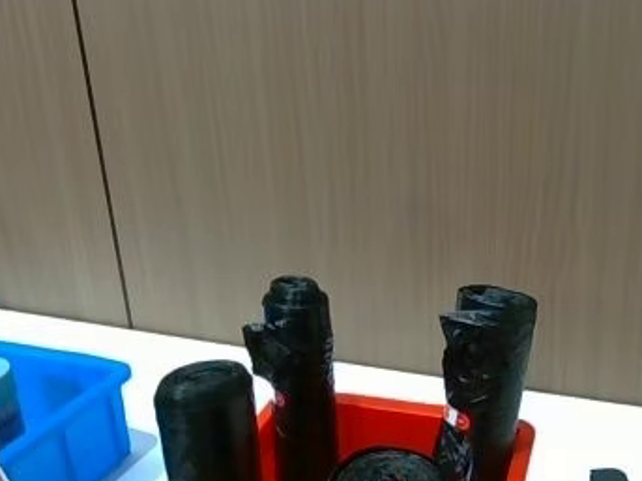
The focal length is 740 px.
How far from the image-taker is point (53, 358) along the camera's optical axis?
0.586 metres

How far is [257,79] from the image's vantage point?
0.642 meters

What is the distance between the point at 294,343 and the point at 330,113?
0.808ft

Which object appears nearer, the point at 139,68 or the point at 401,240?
the point at 401,240

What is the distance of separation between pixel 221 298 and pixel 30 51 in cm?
28.9

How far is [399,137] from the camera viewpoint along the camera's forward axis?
602mm

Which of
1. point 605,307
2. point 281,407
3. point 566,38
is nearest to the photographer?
point 281,407

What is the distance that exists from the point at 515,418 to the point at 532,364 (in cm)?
20.9

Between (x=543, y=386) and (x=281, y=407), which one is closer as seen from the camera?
(x=281, y=407)

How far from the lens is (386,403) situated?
488 millimetres

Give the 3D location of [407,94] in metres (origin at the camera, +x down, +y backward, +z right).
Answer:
(-0.116, -0.589, 0.069)

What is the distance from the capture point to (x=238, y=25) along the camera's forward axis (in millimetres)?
634

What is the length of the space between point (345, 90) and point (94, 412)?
0.311m

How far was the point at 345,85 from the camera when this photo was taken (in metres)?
0.609

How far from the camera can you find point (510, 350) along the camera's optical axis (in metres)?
0.399

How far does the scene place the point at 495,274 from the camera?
604mm

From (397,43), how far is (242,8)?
0.138 m

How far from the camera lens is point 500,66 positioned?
1.800 feet

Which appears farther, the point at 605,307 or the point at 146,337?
the point at 146,337

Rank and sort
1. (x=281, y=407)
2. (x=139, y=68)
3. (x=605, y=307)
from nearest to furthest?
1. (x=281, y=407)
2. (x=605, y=307)
3. (x=139, y=68)

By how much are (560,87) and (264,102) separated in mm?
251

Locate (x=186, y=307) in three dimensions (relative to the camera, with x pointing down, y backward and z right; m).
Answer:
(0.068, -0.757, -0.132)

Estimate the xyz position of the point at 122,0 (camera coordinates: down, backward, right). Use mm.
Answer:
(-207, -674, -169)
